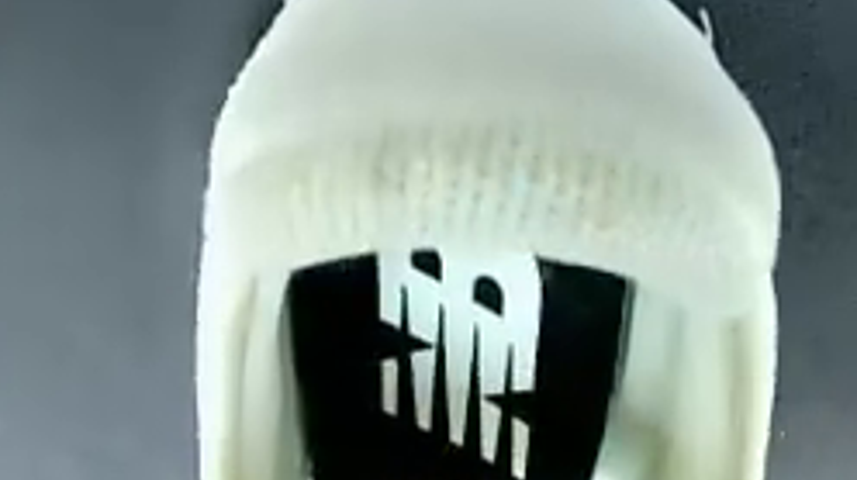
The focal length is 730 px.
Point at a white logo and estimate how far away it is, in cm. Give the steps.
Position in the image: (475, 312)
Endpoints: (384, 361), (532, 368)
Size in pixels = √((532 - 384)² + (368 - 361)²) = 148 px
Real size ≈ 2.7 cm
Distance from the camera = focal length × real size / size in pixels = 730 × 2.7 / 148 = 13.3 cm
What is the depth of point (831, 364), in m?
0.172
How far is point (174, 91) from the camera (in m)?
0.154
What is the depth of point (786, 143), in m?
0.157
